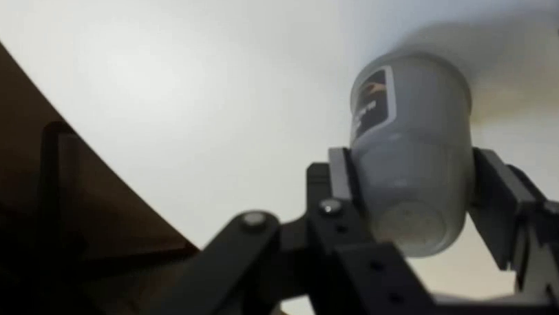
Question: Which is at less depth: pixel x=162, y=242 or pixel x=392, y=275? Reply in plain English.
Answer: Depth-wise, of pixel x=162, y=242 and pixel x=392, y=275, the nearer is pixel x=392, y=275.

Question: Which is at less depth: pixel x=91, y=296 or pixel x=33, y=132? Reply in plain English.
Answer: Depth-wise, of pixel x=91, y=296 and pixel x=33, y=132, the nearer is pixel x=33, y=132.

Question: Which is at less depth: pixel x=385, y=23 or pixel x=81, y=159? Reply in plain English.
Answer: Depth-wise, of pixel x=385, y=23 and pixel x=81, y=159, the nearer is pixel x=385, y=23.

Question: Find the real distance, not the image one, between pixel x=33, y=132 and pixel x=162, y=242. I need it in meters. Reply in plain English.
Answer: The segment joining pixel x=33, y=132 and pixel x=162, y=242 has a length of 0.42 m.

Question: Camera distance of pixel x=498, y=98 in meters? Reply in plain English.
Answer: The camera's distance to pixel x=498, y=98 comes out to 0.20 m.

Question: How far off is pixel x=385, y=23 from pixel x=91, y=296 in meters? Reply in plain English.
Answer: Pixel x=385, y=23 lies at a distance from pixel x=91, y=296 of about 1.49 m.

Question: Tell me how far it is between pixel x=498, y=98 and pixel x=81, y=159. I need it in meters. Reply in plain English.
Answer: The vector from pixel x=498, y=98 to pixel x=81, y=159 has a length of 1.23 m.

